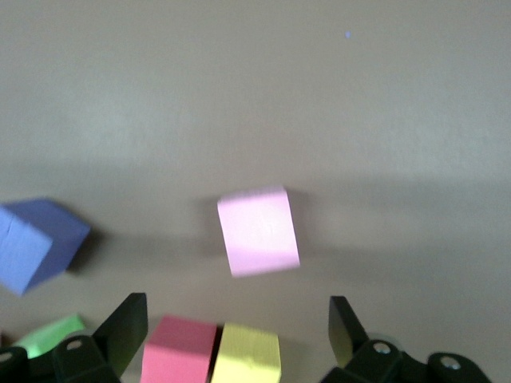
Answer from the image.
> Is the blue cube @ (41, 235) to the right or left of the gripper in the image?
left
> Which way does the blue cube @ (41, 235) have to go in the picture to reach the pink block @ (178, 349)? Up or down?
down
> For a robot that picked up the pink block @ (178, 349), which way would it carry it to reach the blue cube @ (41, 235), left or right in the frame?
left
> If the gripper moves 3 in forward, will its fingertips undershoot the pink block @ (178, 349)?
yes
